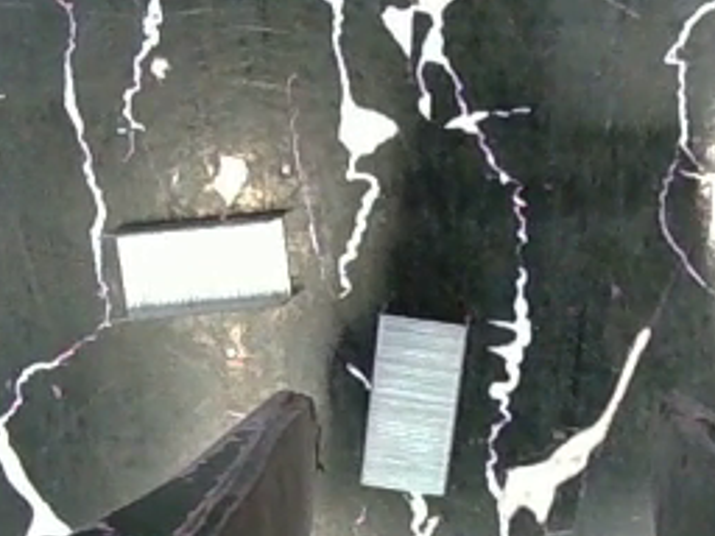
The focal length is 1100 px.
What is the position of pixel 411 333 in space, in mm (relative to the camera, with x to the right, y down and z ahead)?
(8, 9, 154)

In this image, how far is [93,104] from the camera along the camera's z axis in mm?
165

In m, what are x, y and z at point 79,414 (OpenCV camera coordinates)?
(-0.042, 0.023, 0.174)

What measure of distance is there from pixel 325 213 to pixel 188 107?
2.5cm

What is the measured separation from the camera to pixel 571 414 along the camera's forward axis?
0.162 m

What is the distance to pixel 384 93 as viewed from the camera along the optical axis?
15.8 centimetres

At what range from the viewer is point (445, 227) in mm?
160

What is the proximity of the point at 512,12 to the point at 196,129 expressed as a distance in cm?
4.9

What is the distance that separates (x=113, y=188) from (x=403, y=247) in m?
0.043

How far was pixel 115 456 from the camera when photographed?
0.174 meters

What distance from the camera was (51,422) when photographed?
17.5 centimetres

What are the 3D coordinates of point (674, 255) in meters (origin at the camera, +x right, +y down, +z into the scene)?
(0.046, -0.002, 0.156)

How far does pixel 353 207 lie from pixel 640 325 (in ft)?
0.150

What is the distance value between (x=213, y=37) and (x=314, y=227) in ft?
0.100

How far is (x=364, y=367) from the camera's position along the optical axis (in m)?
0.166

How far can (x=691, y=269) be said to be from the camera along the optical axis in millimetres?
156

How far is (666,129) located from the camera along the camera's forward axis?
0.502ft

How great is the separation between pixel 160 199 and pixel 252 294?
0.019 metres
